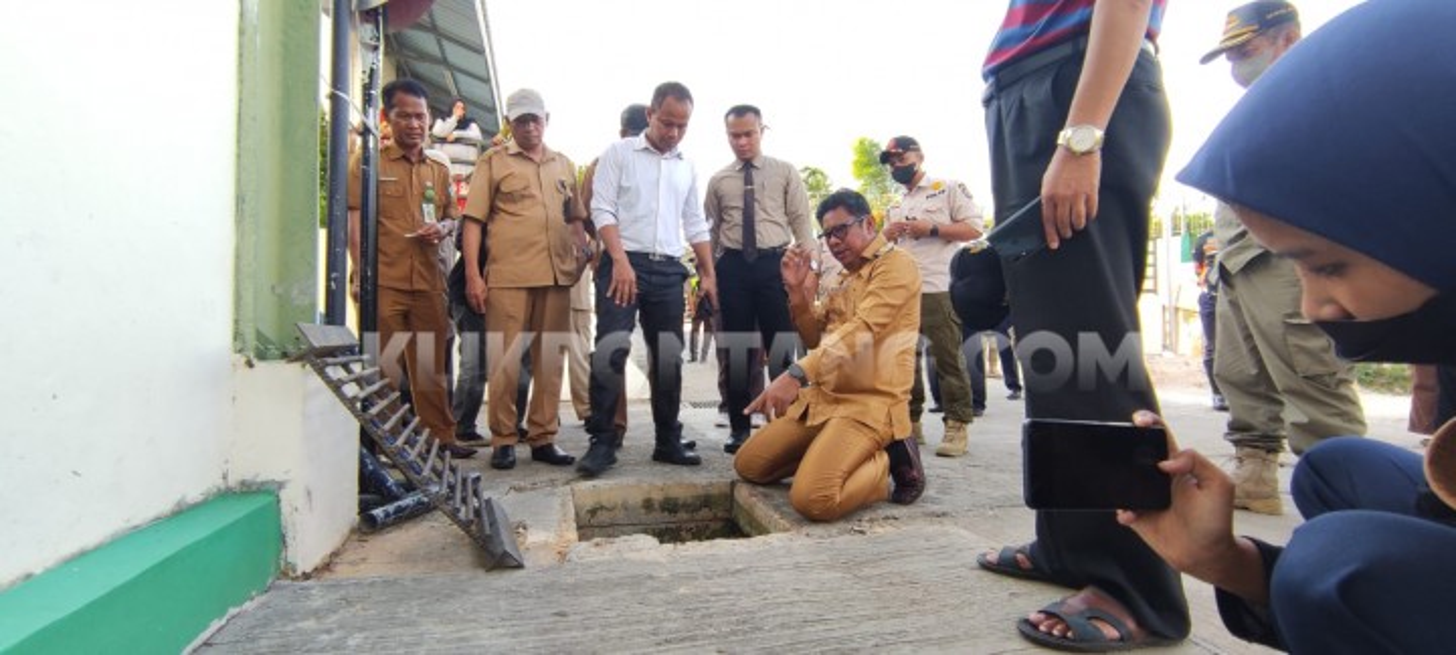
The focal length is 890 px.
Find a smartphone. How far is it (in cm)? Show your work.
Pixel: (1095, 465)
Edge pixels: (1024, 459), (1171, 480)
Size in the image = √((1171 - 1024)² + (480 - 459)²) = 148 px
Real size ≈ 16.8 cm
Depth = focal length · real size / size in the image = 890 · 16.8 / 148 = 101.0 cm
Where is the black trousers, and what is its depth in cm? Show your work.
Pixel: (1086, 310)
Edge pixels: (1066, 59), (1143, 625)
Size in the image = √((1143 - 1066)² + (625 - 59)²) = 571 px
Real size ≈ 85.0 cm
Depth = focal length · real size / size in the image = 890 · 85.0 / 571 = 132.5 cm
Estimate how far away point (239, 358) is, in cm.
145.9
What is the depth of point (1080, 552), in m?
1.327
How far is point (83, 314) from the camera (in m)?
1.138
